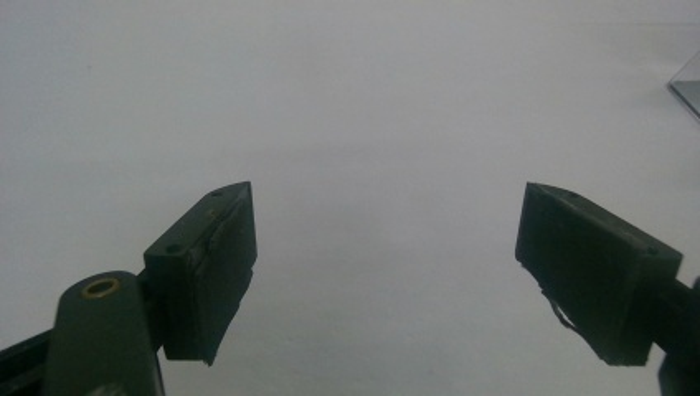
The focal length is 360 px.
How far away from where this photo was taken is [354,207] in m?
0.167

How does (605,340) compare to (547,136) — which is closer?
(605,340)

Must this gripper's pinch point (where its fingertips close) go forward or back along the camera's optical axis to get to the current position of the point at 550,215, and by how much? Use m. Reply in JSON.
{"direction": "back", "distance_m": 0.026}

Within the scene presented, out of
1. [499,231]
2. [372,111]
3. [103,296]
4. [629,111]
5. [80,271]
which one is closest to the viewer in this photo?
[103,296]

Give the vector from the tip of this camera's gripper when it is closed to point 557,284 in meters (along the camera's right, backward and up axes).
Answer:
(0.039, 0.028, -0.018)

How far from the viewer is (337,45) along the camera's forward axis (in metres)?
0.235

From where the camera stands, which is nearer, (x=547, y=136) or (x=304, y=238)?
(x=304, y=238)

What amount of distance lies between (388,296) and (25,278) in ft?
0.459

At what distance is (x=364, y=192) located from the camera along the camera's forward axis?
0.172 metres

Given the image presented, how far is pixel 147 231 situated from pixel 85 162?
52 millimetres

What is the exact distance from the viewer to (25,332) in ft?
0.403

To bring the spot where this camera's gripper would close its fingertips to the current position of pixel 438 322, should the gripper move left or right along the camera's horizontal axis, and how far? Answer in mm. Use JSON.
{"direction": "right", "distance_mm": 25}

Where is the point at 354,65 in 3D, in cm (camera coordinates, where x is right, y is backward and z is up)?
(0.2, -22.5, 8.4)

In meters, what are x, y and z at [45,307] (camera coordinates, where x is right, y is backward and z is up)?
(-0.112, -0.131, -0.040)

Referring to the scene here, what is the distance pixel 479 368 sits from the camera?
0.435ft

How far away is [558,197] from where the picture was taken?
0.276ft

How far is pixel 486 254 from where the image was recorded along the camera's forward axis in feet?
0.523

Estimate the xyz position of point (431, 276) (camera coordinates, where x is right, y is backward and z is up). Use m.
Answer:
(0.034, -0.151, -0.033)

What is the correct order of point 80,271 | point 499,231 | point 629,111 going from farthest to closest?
1. point 629,111
2. point 499,231
3. point 80,271

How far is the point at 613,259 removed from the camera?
0.070m

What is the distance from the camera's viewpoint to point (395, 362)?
131 millimetres

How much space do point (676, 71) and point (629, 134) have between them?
0.097m

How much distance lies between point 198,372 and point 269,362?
0.024 meters

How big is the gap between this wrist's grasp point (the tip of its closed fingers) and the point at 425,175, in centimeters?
7.6

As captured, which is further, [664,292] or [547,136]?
[547,136]

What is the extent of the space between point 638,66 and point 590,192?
0.473ft

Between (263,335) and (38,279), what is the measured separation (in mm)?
89
